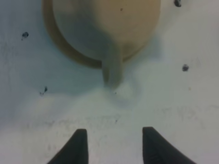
If I'm looking through this camera, how far away is the saucer near 65,44, in inches? A rough figure will do.
Around 8 inches

Which one's nearer, the teapot near 113,24 or pixel 124,108?
The teapot near 113,24

In this image, is pixel 74,89 over 10 inches away from the camera? (Y/N)
N

